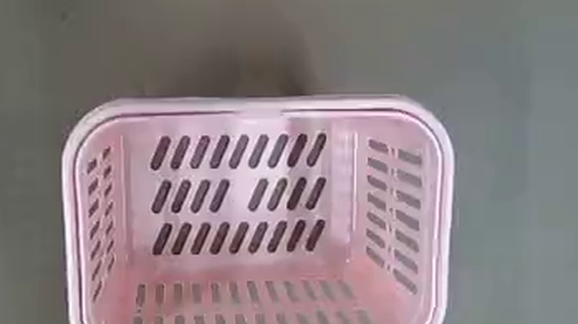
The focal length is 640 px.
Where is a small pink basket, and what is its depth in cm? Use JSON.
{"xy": [250, 235], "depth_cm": 61.0}
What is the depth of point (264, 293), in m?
0.572
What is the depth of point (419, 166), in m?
0.482
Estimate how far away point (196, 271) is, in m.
0.610
